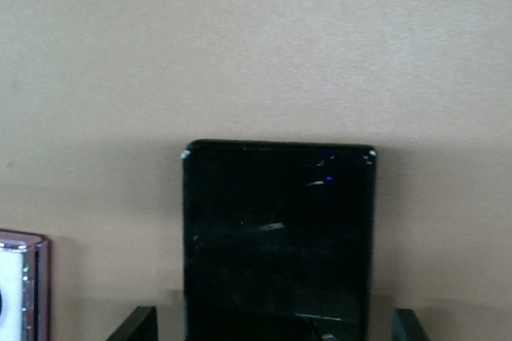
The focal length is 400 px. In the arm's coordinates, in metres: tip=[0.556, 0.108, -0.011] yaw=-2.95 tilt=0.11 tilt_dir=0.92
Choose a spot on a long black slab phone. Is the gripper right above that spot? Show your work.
Long black slab phone: pixel (277, 270)
Where the gripper would land: (275, 317)
Error right in the picture ≈ 0.003 m
Error up in the picture ≈ 0.027 m
Picture right, in the arm's axes = (cos(yaw), sin(yaw)) = (cos(-2.95), sin(-2.95)) = (-0.982, -0.190)
Picture up, in the arm's axes = (-sin(yaw), cos(yaw)) = (0.190, -0.982)
Move = error right * picture right + error up * picture up = 0.003 * (-0.982, -0.190) + 0.027 * (0.190, -0.982) = (0.002, -0.027) m
Goal = tip + move = (0.556, 0.108) + (0.002, -0.027) = (0.558, 0.081) m
Distance to move = sqrt(0.002^2 + (-0.027)^2) = 0.027 m
Lined up (within 0.02 m)? 0.027 >= 0.02, so no
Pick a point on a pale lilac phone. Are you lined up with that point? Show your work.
Pale lilac phone: pixel (4, 306)
Where the gripper would land: (275, 317)
Error right in the picture ≈ -0.104 m
Error up in the picture ≈ 0.011 m
Picture right, in the arm's axes = (cos(yaw), sin(yaw)) = (cos(-2.95), sin(-2.95)) = (-0.982, -0.190)
Picture up, in the arm's axes = (-sin(yaw), cos(yaw)) = (0.190, -0.982)
Move = error right * picture right + error up * picture up = -0.104 * (-0.982, -0.190) + 0.011 * (0.190, -0.982) = (0.104, 0.009) m
Goal = tip + move = (0.556, 0.108) + (0.104, 0.009) = (0.660, 0.117) m
Distance to move = sqrt(0.104^2 + 0.009^2) = 0.104 m
Lined up (within 0.02 m)? 0.104 >= 0.02, so no
